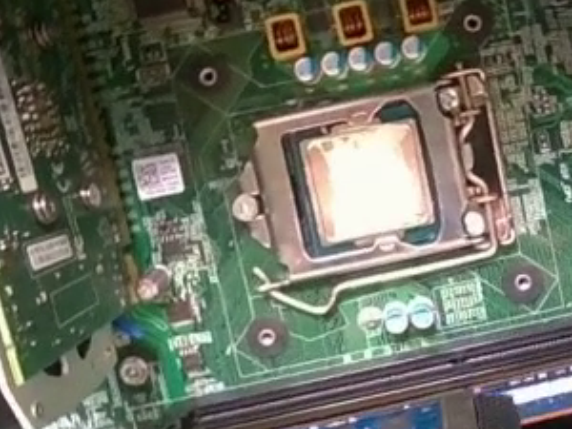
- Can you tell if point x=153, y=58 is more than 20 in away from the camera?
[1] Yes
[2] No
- [2] No
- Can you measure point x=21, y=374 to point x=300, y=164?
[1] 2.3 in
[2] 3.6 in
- [2] 3.6 in
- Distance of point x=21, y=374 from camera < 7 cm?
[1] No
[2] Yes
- [1] No
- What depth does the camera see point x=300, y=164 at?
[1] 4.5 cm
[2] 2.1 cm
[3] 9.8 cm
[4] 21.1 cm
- [4] 21.1 cm
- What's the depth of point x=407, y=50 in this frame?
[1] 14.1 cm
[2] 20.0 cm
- [2] 20.0 cm
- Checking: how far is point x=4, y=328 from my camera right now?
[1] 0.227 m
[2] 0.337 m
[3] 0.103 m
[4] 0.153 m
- [4] 0.153 m
